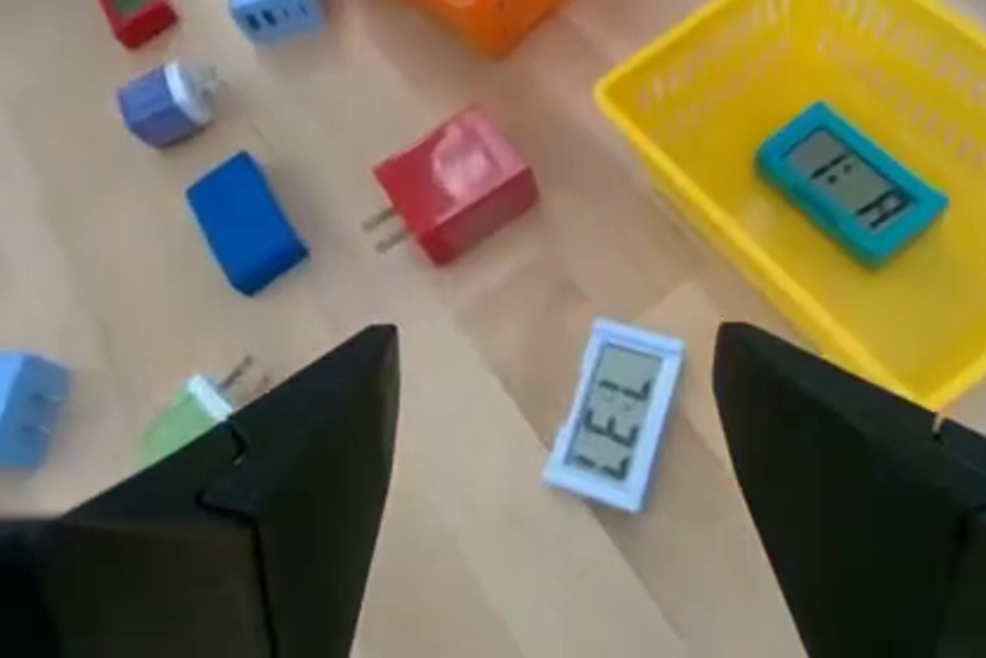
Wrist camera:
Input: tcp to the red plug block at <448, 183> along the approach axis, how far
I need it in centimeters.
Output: approx. 20.7 centimeters
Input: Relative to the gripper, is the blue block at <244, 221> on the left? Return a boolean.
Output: true
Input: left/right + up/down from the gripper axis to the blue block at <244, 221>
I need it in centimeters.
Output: 12.3 centimeters to the left, 6.3 centimeters down
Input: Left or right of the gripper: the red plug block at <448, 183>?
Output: left
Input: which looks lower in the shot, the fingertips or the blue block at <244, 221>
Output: the fingertips
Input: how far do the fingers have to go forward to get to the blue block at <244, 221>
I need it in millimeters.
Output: approx. 227 millimeters
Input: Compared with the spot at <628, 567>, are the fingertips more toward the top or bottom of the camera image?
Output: top
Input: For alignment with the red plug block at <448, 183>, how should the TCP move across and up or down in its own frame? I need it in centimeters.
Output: 3.0 centimeters to the left, 3.9 centimeters down
